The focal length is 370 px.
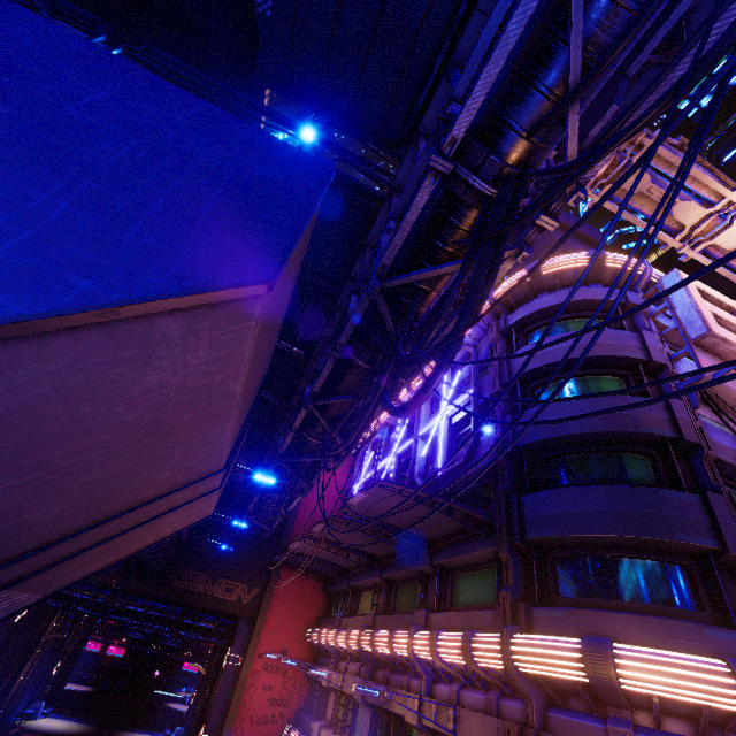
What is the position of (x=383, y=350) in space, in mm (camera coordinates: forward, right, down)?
(8195, 346, -397)

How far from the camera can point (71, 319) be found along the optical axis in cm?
274

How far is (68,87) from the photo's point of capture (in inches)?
158

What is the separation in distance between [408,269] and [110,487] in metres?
6.32

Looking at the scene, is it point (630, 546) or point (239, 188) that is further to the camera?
point (630, 546)

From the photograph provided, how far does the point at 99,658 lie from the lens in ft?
186

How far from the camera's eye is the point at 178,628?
89.2 feet

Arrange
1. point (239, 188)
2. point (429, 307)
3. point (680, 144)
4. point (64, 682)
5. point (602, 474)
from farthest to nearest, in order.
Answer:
point (64, 682)
point (680, 144)
point (602, 474)
point (429, 307)
point (239, 188)

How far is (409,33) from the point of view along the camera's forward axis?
8.19m

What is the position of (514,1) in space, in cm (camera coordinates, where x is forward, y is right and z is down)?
(621, 247, -618)

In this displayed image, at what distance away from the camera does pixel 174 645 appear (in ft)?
165

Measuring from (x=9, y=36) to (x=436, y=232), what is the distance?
5.90 m

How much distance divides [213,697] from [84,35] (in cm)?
3538

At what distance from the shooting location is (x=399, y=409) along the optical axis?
600 cm

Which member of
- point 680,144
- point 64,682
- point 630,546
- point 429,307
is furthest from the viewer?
point 64,682

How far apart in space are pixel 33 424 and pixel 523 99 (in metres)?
6.85

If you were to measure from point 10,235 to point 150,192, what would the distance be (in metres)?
1.22

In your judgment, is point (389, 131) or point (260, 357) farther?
point (389, 131)

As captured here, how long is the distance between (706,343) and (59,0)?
17.3 meters

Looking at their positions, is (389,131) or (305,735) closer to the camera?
(389,131)

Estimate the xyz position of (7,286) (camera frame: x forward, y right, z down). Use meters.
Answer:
(2.63, -2.58, -0.58)

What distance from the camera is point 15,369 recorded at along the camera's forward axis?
2930 millimetres

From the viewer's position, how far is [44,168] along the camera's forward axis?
331 centimetres
